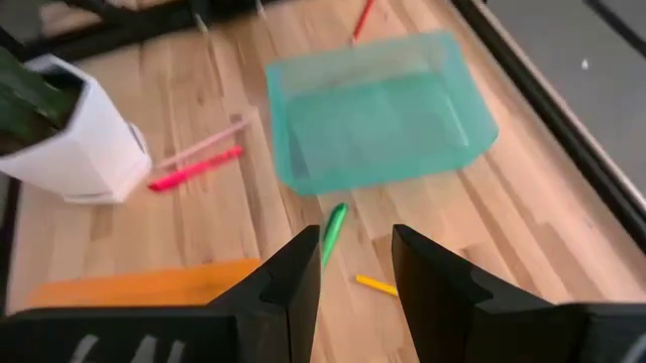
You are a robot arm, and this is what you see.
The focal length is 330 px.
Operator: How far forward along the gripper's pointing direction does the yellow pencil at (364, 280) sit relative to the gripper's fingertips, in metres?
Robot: Approx. 0.215 metres
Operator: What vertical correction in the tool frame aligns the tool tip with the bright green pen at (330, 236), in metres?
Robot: 0.143 metres down
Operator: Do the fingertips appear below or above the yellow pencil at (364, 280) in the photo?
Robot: Above
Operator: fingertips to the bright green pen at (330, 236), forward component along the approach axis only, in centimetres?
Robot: Approx. 25.0 centimetres
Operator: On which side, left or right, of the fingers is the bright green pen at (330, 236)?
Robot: Left
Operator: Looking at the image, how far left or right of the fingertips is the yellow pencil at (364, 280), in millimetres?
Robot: 29 millimetres right
